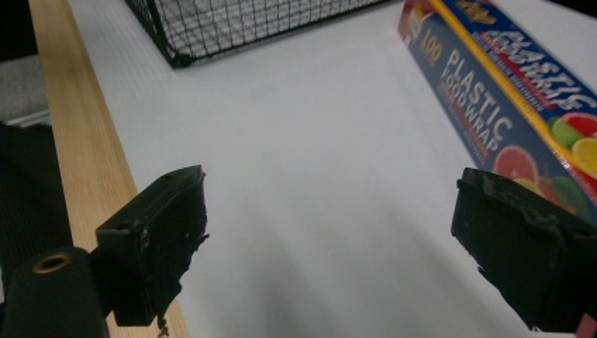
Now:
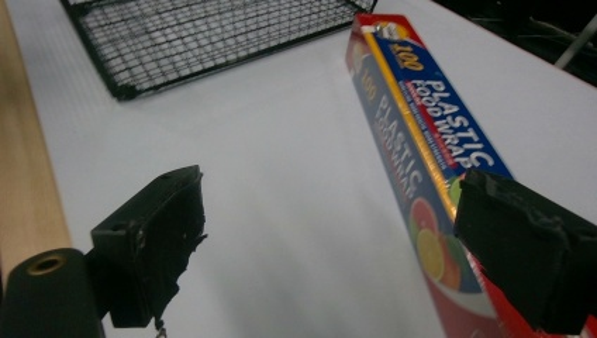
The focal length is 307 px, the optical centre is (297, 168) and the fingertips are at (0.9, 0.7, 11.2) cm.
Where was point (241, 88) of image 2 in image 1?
[296, 55]
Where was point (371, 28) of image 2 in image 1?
out of view
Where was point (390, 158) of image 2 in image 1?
[463, 115]
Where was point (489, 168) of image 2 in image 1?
[592, 110]
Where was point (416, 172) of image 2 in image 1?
[502, 119]
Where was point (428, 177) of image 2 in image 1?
[522, 120]
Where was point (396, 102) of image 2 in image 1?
[471, 51]
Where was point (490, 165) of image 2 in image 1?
[593, 107]
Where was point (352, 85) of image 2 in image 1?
[408, 52]
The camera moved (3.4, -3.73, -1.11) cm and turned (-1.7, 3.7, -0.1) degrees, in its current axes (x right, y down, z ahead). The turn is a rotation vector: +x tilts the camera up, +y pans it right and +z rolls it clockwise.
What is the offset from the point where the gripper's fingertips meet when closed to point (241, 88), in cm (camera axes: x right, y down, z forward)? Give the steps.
Match in image 1: (296, 55)
Lens distortion: small
Without the rotation = (296, 55) rotated by (1.7, -3.7, 0.1) degrees = (276, 44)
Parallax in y = 44 - 88 = -44 px
Pixels from centre = 44 - 168 = -124 px
Depth = (focal length · move down - pixels from centre · move ahead) / parallax = (307 · (-3.73) - (-124) · (-1.11)) / (-44) = (-1145.11 - 137.64) / (-44) = -1282.75 / (-44) = 29.2 cm
Right of the camera = (x - centre x) · depth / focal length = (241 - 297) · 29.2 / 307 = -5.3 cm
Down from the camera = (y - centre y) · depth / focal length = (88 - 168) · 29.2 / 307 = -7.6 cm
Offset = (right, down, depth) - fingertips = (-5.3, -7.6, 29.2) - (0.9, 0.7, 11.2) = (-6.2, -8.3, 18.0) cm
Between the fingers? no
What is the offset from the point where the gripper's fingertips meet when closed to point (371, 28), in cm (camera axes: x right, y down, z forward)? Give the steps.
Match in image 1: out of view, so can't triangulate
Depth by eye ≈ 28.2 cm
Right of the camera = (x - centre x) · depth / focal length = (371 - 297) · 28.2 / 307 = 6.8 cm
Down from the camera = (y - centre y) · depth / focal length = (28 - 168) · 28.2 / 307 = -12.9 cm
Offset = (right, down, depth) - fingertips = (6.8, -12.9, 28.2) - (0.9, 0.7, 11.2) = (5.9, -13.6, 17.0) cm
Between the fingers? no
